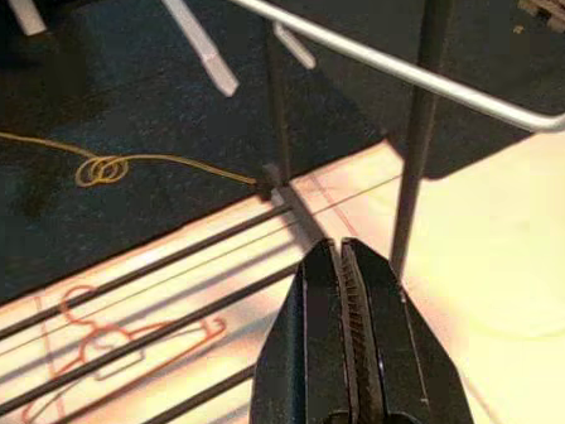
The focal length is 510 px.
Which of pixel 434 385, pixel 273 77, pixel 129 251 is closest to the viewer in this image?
pixel 434 385

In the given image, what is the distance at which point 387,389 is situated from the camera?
0.071 meters

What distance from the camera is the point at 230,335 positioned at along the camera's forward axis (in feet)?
2.602

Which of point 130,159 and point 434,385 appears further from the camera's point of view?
point 130,159

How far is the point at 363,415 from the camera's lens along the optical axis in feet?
0.232

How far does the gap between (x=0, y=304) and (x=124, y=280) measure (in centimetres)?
27.0

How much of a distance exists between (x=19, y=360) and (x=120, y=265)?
7.98 inches

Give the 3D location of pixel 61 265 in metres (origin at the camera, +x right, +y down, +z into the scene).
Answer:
(-0.374, 0.090, 0.870)

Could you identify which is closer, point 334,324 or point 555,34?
point 334,324

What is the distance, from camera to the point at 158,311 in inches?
32.46

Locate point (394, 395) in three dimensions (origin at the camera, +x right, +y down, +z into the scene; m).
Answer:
(0.015, 0.025, 0.070)

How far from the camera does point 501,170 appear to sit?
95.1cm

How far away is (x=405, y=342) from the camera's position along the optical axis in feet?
0.257

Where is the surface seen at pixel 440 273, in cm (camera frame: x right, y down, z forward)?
(25.8, 9.9, 83.2)

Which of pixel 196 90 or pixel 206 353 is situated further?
pixel 196 90

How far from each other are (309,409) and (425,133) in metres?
0.347

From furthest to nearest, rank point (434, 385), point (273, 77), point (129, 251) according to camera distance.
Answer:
point (129, 251)
point (273, 77)
point (434, 385)

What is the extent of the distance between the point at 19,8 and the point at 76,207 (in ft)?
1.948

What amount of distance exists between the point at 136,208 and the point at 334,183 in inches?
14.45

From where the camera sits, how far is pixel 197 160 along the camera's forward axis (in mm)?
994

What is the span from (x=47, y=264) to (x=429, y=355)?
2.958 ft

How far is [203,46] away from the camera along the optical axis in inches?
47.52

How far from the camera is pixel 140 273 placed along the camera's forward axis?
2.379 ft
